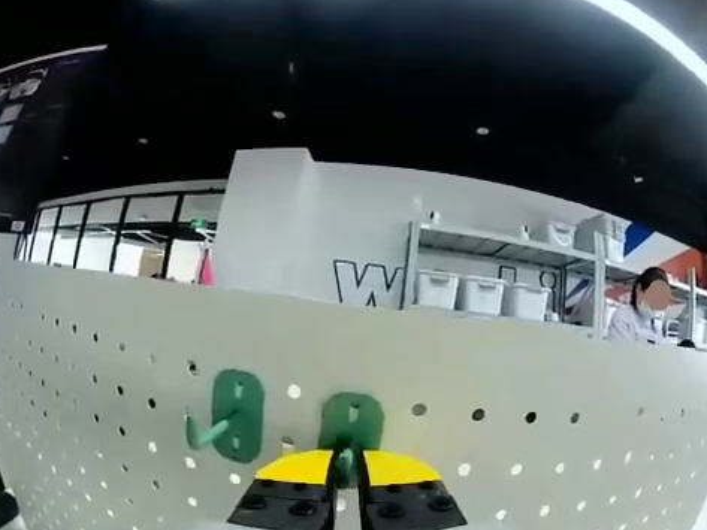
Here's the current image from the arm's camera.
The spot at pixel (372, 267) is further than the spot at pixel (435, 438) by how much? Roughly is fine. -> Compared with the spot at pixel (435, 438), the spot at pixel (372, 267) is farther from the lens by 2.5 m.
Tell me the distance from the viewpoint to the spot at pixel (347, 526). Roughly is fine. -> The range from the camera to the spot at pixel (347, 526) is 0.1 m.
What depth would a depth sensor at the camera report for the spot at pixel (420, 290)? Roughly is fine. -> The camera's distance to the spot at pixel (420, 290) comes out to 2.0 m.
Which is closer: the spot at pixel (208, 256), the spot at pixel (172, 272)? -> Of the spot at pixel (208, 256) and the spot at pixel (172, 272), the lower depth value goes to the spot at pixel (208, 256).
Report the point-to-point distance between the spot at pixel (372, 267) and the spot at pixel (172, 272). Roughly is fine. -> The actual distance between the spot at pixel (372, 267) and the spot at pixel (172, 272) is close to 2.4 m.
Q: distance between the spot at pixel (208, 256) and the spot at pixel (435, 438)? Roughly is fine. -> distance from the spot at pixel (208, 256) to the spot at pixel (435, 438) is roughly 2.7 m
